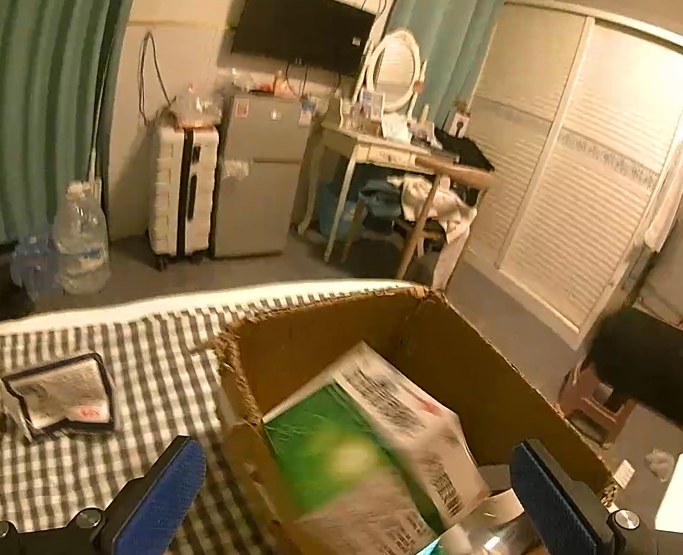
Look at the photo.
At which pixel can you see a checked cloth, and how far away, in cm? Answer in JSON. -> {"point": [69, 484], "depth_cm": 23}
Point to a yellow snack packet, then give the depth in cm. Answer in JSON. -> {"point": null, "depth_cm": null}
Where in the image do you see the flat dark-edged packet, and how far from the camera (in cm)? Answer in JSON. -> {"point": [61, 398], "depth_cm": 26}
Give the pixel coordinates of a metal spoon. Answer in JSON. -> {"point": null}
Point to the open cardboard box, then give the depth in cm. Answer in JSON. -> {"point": [323, 313], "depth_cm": 31}
